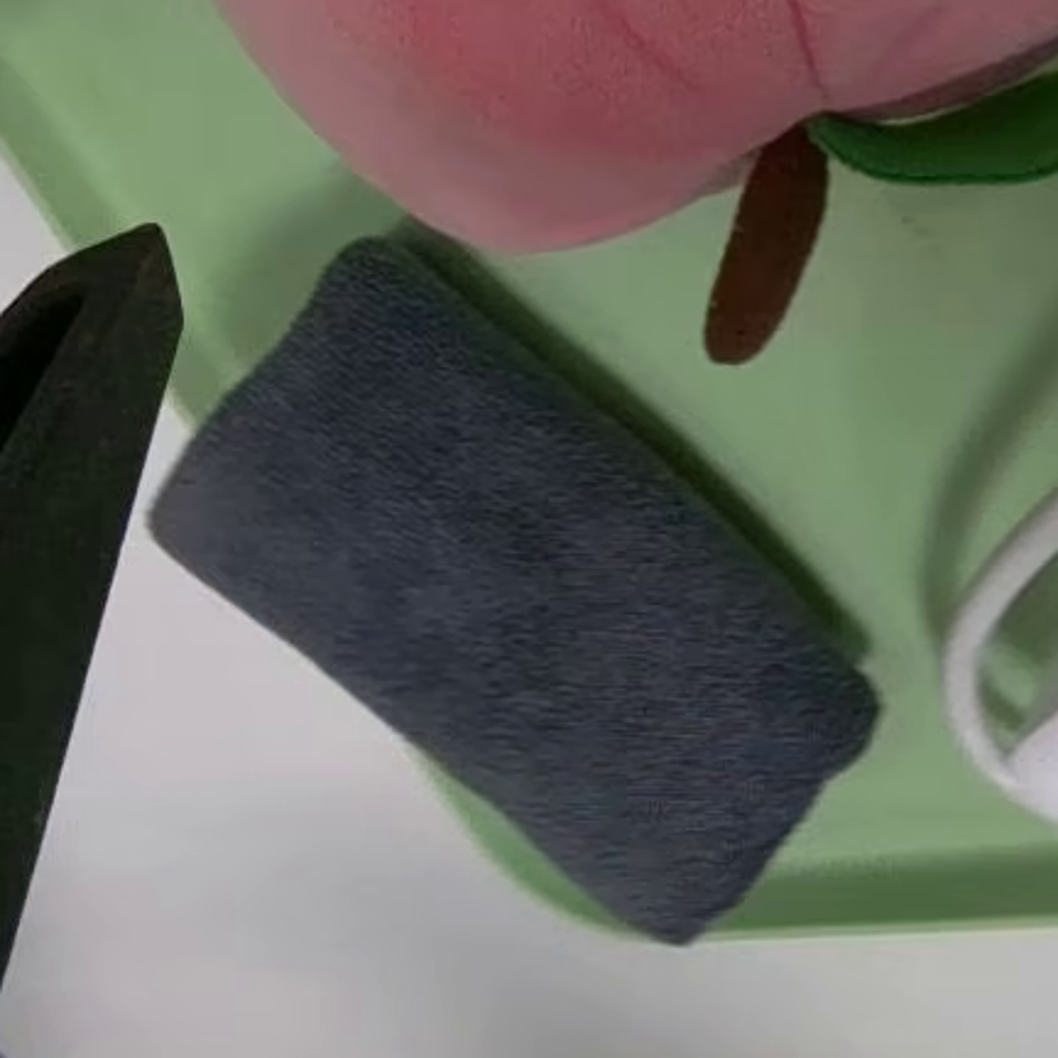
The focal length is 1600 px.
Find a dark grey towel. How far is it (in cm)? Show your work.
Position in the image: (415, 505)
Edges: (255, 372), (799, 816)
Size in the image = √((799 − 255)² + (816 − 372)²) = 702 px
Actual size ≈ 11.3 cm
Depth = focal length × actual size / size in the image = 1600 × 11.3 / 702 = 25.8 cm
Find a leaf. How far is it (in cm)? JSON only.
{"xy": [1012, 138], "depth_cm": 16.7}
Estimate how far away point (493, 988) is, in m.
0.40
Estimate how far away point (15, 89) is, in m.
0.31
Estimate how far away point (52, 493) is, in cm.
9.6
